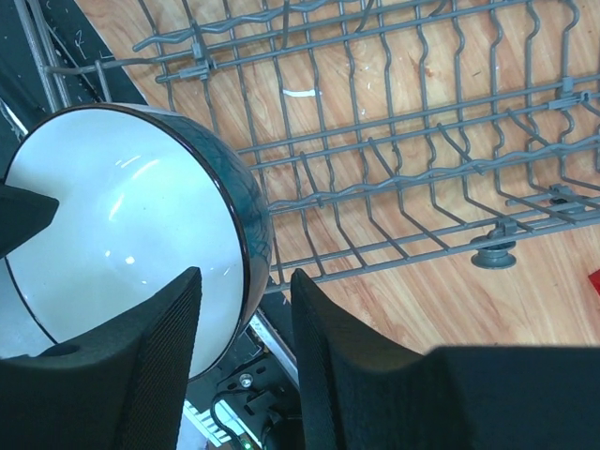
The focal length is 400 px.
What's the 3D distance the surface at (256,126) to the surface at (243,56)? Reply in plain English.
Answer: About 5.5cm apart.
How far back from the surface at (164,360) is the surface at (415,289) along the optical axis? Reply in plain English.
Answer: Depth difference is 31.4cm.
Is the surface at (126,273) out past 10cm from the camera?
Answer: Yes
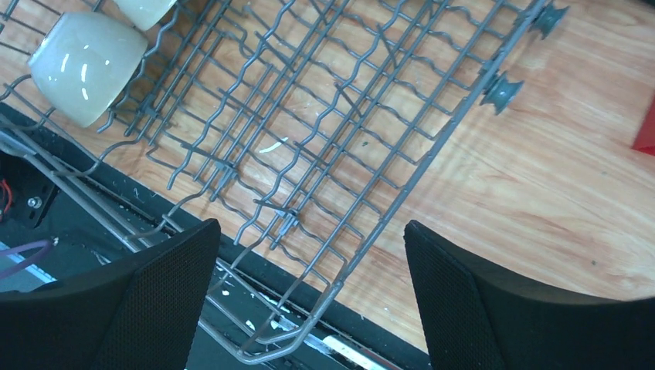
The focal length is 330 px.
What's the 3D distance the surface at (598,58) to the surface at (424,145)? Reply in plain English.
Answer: About 17.4cm apart.
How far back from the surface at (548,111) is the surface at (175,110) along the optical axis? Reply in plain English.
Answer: Depth difference is 6.6cm.
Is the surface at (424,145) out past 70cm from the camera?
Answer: No
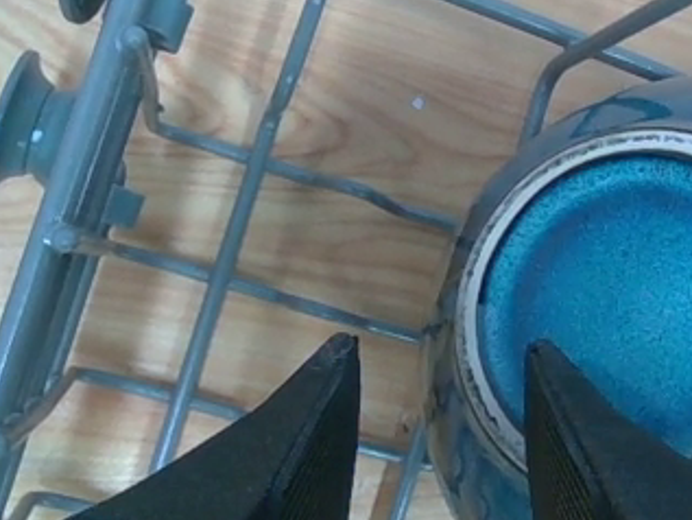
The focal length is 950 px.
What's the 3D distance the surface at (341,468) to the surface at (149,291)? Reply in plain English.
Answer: About 11.6cm apart.
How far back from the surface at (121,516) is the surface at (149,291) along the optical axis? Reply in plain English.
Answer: Depth difference is 14.4cm.
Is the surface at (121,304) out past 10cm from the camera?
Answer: Yes
